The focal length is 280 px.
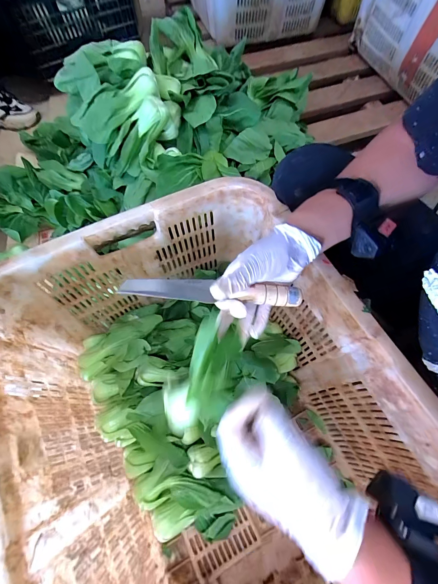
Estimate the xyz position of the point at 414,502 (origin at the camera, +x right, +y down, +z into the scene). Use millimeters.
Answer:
(159, 171, 225)

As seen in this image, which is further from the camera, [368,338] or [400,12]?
[400,12]

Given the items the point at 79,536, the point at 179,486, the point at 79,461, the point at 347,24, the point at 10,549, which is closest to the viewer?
the point at 10,549

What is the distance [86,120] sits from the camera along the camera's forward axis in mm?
503

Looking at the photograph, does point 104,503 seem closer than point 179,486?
Yes

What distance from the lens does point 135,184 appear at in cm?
55.3

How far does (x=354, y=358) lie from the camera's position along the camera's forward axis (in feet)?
1.330

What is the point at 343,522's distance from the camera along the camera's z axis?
0.197m

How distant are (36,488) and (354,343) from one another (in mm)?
428

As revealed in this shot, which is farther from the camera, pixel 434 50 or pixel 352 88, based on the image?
pixel 352 88

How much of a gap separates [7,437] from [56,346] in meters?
0.220

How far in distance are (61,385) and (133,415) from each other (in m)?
0.143

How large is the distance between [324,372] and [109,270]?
42.5 centimetres

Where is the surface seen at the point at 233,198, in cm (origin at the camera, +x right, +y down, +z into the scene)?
(2.4, -15.4, 45.3)

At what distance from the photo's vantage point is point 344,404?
49.1 cm

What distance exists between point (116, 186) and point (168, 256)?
7.59 inches

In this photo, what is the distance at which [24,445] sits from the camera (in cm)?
33.1

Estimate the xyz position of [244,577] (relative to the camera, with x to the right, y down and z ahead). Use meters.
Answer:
(0.046, 0.529, 0.513)

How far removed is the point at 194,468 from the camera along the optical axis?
52.1 cm

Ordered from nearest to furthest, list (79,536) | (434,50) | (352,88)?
(79,536) < (434,50) < (352,88)

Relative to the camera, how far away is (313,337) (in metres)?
0.497

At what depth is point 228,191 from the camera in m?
0.437

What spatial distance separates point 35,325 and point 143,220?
25.8 cm
